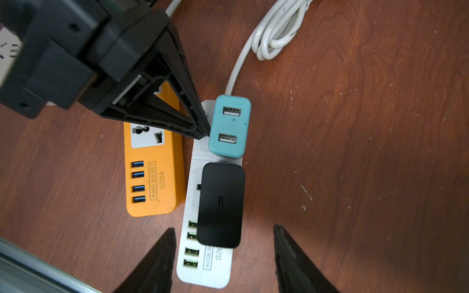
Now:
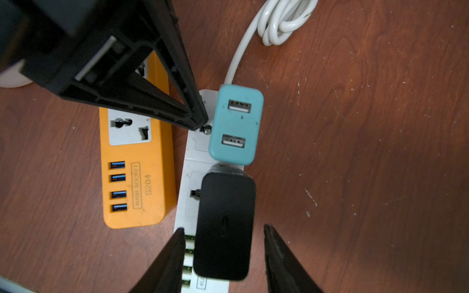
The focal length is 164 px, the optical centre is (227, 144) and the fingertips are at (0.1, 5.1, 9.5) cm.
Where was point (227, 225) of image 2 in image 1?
[222, 203]
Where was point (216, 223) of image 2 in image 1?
[213, 201]
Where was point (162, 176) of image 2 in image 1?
[173, 172]
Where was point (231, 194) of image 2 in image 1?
[226, 178]
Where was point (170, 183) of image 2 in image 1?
[180, 179]
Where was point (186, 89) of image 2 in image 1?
[192, 107]
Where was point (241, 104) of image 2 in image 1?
[233, 110]
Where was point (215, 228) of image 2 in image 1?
[213, 206]
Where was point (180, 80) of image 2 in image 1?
[187, 100]
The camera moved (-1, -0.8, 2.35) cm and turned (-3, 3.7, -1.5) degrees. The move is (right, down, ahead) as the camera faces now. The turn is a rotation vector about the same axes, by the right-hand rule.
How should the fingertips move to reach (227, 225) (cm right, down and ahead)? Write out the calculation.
Match in image 1: (222, 203)
Lens distortion: small
With the camera's turn undone = (222, 203) rotated by (3, -3.7, 1.5) degrees = (210, 193)
Parallax in y = 193 - 225 = -32 px
Pixels from centre = 193 - 144 = 49 px
Depth = (focal length × move down - pixels from centre × move ahead) / parallax = (164 × (-0.8) - 49 × 2.35) / (-32) = (-131.2 - 115.15) / (-32) = -246.35 / (-32) = 7.7 cm
Right of the camera ≈ 0.0 cm
Down from the camera ≈ 3.6 cm
Offset = (right, down, depth) - fingertips = (0.0, 3.6, 7.7) - (0.1, 5.1, 9.5) = (-0.1, -1.5, -1.8) cm
Between the fingers? no
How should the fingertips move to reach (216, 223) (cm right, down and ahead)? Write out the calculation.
Match in image 1: (213, 201)
Lens distortion: small
With the camera's turn undone = (213, 201) rotated by (3, -3.7, 1.5) degrees = (201, 191)
Parallax in y = 191 - 223 = -32 px
Pixels from centre = 191 - 144 = 47 px
Depth = (focal length × move down - pixels from centre × move ahead) / parallax = (164 × (-0.8) - 47 × 2.35) / (-32) = (-131.2 - 110.45) / (-32) = -241.65 / (-32) = 7.6 cm
Right of the camera ≈ -0.5 cm
Down from the camera ≈ 3.4 cm
Offset = (right, down, depth) - fingertips = (-0.5, 3.4, 7.6) - (0.1, 5.1, 9.5) = (-0.6, -1.7, -1.9) cm
Between the fingers? no
